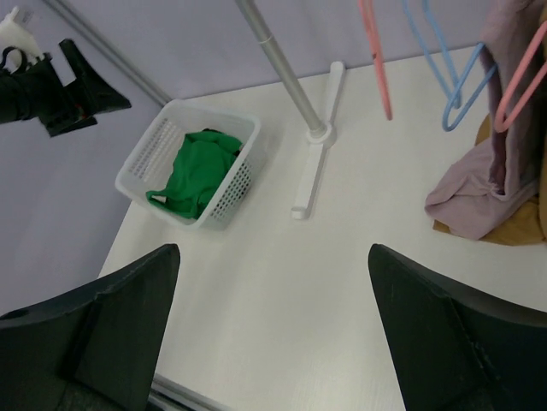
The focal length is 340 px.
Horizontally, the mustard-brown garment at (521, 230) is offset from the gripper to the right.
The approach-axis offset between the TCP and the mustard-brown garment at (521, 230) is 7 inches.
